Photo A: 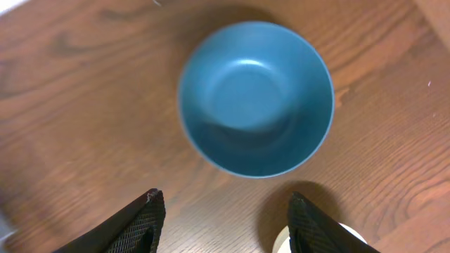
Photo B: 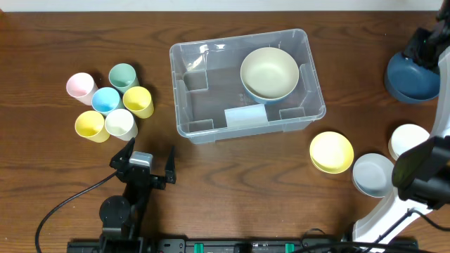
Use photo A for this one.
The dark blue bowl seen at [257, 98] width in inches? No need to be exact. 7 inches
